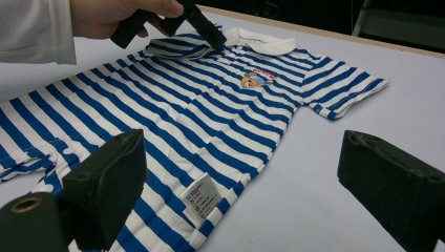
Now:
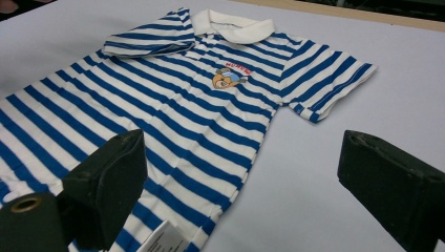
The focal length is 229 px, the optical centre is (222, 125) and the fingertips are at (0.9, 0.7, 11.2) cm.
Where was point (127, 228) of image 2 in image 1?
[166, 183]
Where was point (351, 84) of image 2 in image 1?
[364, 92]
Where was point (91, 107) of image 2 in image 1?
[135, 92]
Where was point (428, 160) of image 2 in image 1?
[430, 160]
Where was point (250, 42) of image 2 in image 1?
[275, 54]
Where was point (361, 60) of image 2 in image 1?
[374, 76]
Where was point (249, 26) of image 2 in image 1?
[274, 42]
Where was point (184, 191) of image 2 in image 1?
[216, 161]
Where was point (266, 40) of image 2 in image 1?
[288, 54]
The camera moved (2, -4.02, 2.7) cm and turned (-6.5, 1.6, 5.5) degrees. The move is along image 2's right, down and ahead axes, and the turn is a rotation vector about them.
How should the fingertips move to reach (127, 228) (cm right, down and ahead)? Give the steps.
In image 1: (166, 183)
Lens distortion: small
With the camera's turn undone = (166, 183) rotated by (6.5, -1.6, -5.5) degrees = (165, 162)
Shift in y = 162 - 228 = -66 px
Pixels from centre = 162 - 125 = 37 px
Depth = (focal length * move down - pixels from centre * move ahead) / shift = (229 * (-4.02) - 37 * 2.7) / (-66) = (-920.58 - 99.9) / (-66) = -1020.48 / (-66) = 15.5 cm
Right of the camera = (x - centre x) * depth / focal length = (127 - 222) * 15.5 / 229 = -6.4 cm
Down from the camera = (y - centre y) * depth / focal length = (228 - 125) * 15.5 / 229 = 7.0 cm
Offset = (right, down, depth) - fingertips = (-6.4, 7.0, 15.5) - (0.9, 0.7, 11.2) = (-7.3, 6.3, 4.3) cm
Would the fingertips close on that exact spot? no
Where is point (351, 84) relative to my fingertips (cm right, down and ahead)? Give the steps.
In image 1: (364, 92)
Lens distortion: small
With the camera's turn undone = (364, 92) rotated by (6.5, -1.6, -5.5) degrees = (354, 52)
Shift in y = 52 - 84 = -32 px
Pixels from centre = 52 - 125 = -73 px
Depth = (focal length * move down - pixels from centre * move ahead) / shift = (229 * (-4.02) - (-73) * 2.7) / (-32) = (-920.58 - (-197.1)) / (-32) = -723.48 / (-32) = 22.6 cm
Right of the camera = (x - centre x) * depth / focal length = (351 - 222) * 22.6 / 229 = 12.7 cm
Down from the camera = (y - centre y) * depth / focal length = (84 - 125) * 22.6 / 229 = -4.0 cm
Offset = (right, down, depth) - fingertips = (12.7, -4.0, 22.6) - (0.9, 0.7, 11.2) = (11.8, -4.7, 11.4) cm
Would the fingertips close on that exact spot? no
